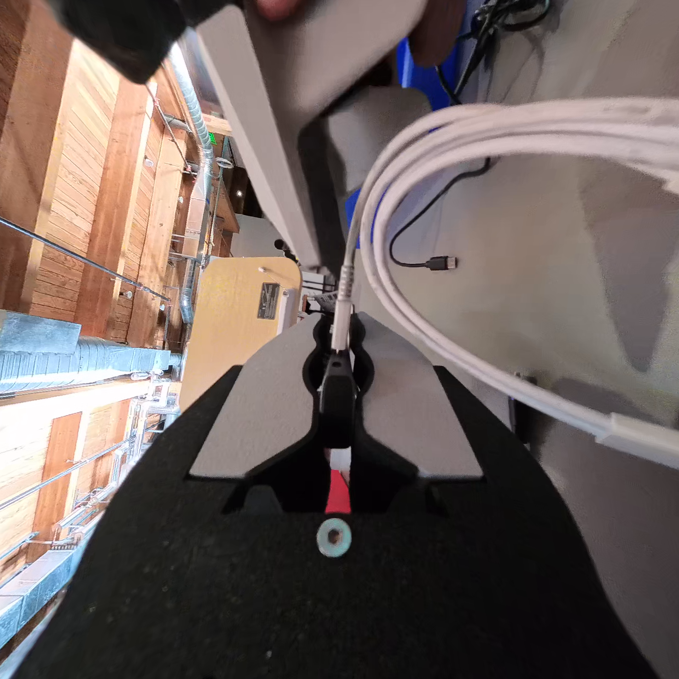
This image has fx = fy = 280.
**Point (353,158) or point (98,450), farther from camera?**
Point (98,450)

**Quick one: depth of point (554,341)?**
12.8 centimeters

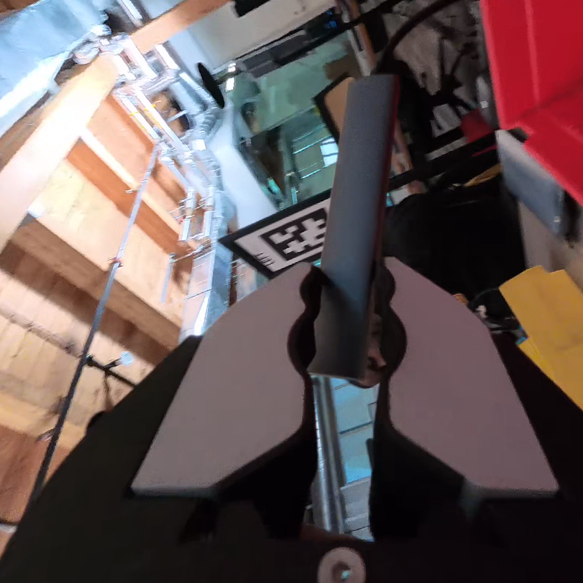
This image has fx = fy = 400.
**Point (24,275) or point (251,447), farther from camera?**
Point (24,275)

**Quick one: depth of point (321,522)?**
418.0 centimeters

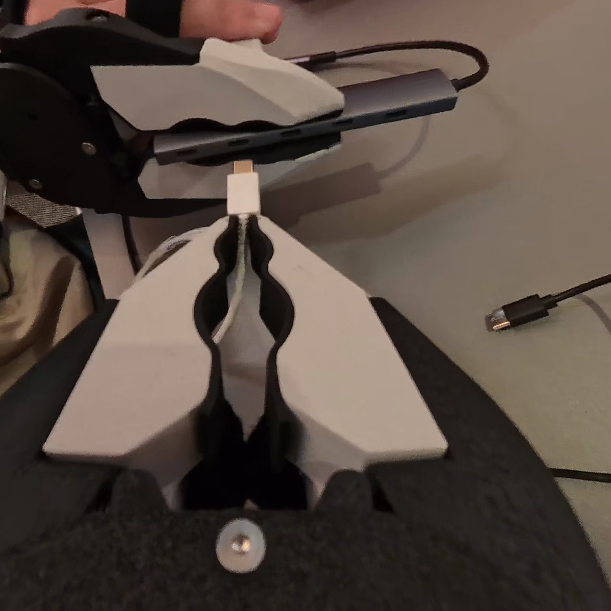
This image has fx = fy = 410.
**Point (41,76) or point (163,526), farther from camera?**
Point (41,76)

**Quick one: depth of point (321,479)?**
7.7 centimeters

